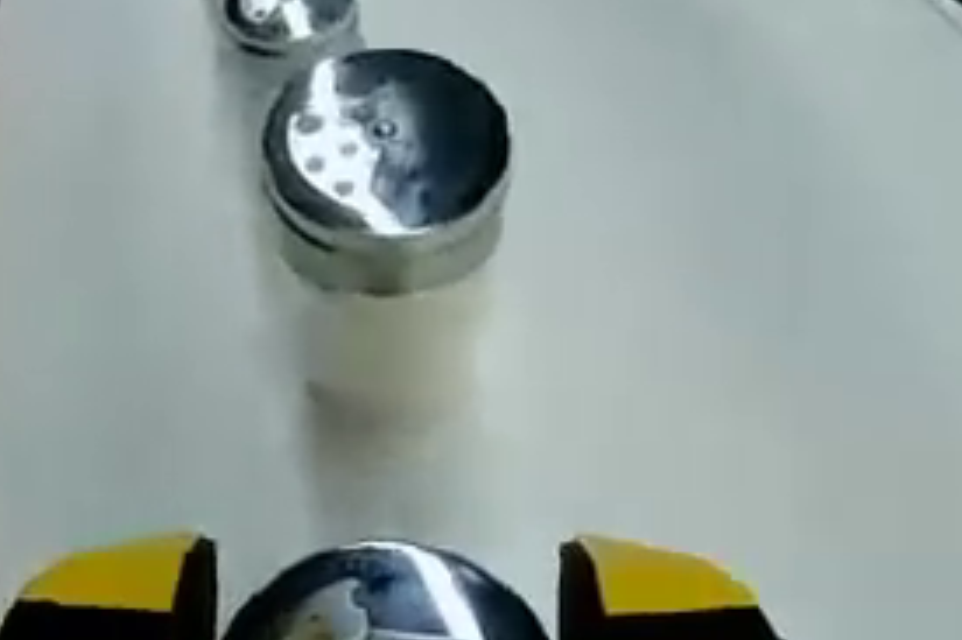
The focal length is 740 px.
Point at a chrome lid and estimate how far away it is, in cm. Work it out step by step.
Position in the image: (292, 5)
Endpoints: (222, 8), (355, 8)
Size in the image = 355 - 222 = 133 px
Physical size: about 4.6 cm
Depth = focal length * physical size / size in the image = 740 * 4.6 / 133 = 25.6 cm
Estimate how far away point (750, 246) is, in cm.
27.8
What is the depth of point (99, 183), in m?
0.301
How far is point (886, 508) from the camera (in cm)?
21.1
